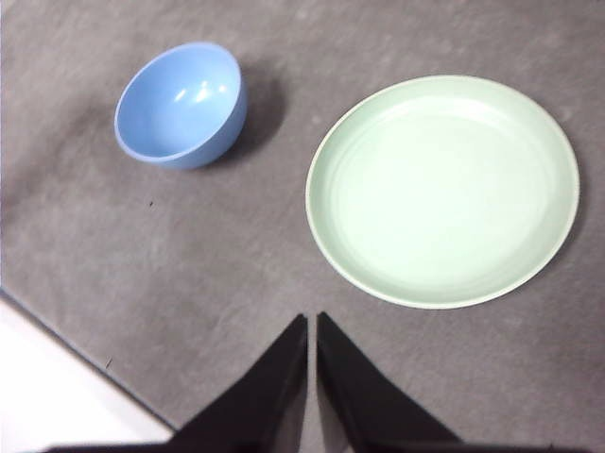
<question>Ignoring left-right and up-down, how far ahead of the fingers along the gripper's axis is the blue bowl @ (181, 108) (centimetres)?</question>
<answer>37.3 centimetres</answer>
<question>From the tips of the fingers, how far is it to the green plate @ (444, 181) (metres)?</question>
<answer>0.261 metres</answer>
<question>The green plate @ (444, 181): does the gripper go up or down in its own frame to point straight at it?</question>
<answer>down</answer>
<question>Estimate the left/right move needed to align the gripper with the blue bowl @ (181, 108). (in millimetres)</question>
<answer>left: 138 millimetres</answer>
